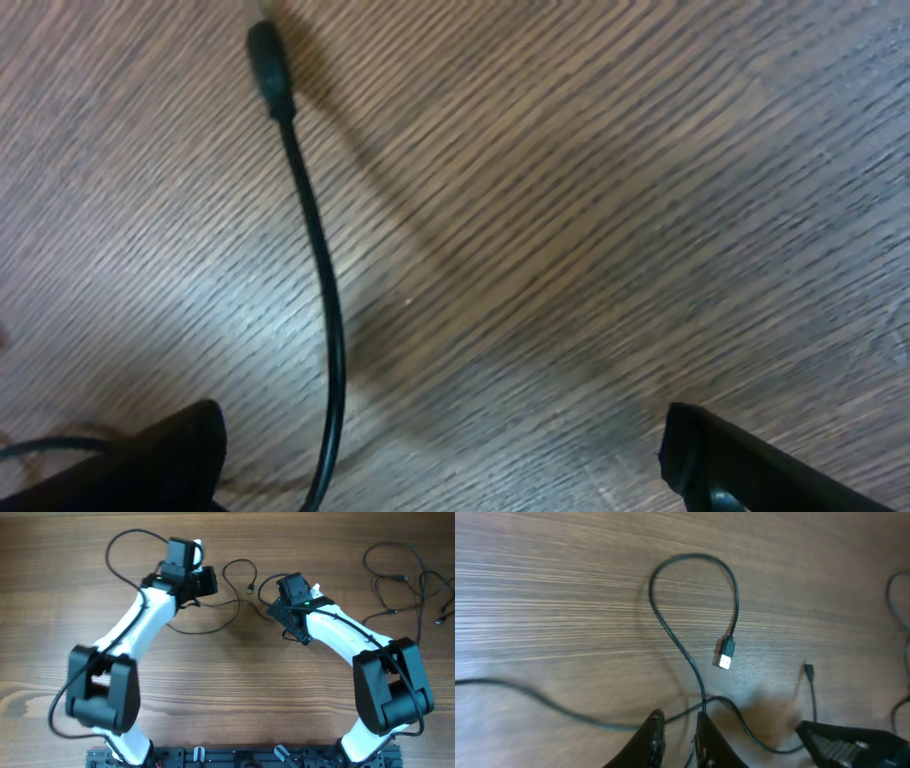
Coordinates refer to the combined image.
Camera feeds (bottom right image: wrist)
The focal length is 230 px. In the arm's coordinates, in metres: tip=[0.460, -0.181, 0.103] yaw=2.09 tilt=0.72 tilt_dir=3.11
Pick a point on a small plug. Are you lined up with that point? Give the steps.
Small plug: pixel (808, 672)
Where the gripper would land if lowered straight down: (627, 696)
Error right in the picture ≈ 0.231 m
Error up in the picture ≈ 0.023 m
Picture right, in the arm's axes = (cos(yaw), sin(yaw)) = (cos(2.09), sin(2.09)) = (-0.496, 0.868)
Picture up, in the arm's axes = (-sin(yaw), cos(yaw)) = (-0.868, -0.496)
Move = error right · picture right + error up · picture up = 0.231 · (-0.496, 0.868) + 0.023 · (-0.868, -0.496) = (-0.135, 0.189) m
New position = tip + move = (0.460, -0.181) + (-0.135, 0.189) = (0.325, 0.008) m
Distance to move = √((-0.135)² + 0.189²) = 0.232 m
Lined up (within 0.02 m)? 0.232 ≥ 0.02, so no
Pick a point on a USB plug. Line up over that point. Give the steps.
USB plug: pixel (725, 651)
Where the gripper would land if lowered straight down: (627, 696)
Error right in the picture ≈ 0.098 m
Error up in the picture ≈ 0.043 m
Picture right, in the arm's axes = (cos(yaw), sin(yaw)) = (cos(2.09), sin(2.09)) = (-0.496, 0.868)
Picture up, in the arm's axes = (-sin(yaw), cos(yaw)) = (-0.868, -0.496)
Move = error right · picture right + error up · picture up = 0.098 · (-0.496, 0.868) + 0.043 · (-0.868, -0.496) = (-0.086, 0.064) m
New position = tip + move = (0.460, -0.181) + (-0.086, 0.064) = (0.374, -0.117) m
Distance to move = √((-0.086)² + 0.064²) = 0.107 m
Lined up already (within 0.02 m)? 0.107 ≥ 0.02, so no
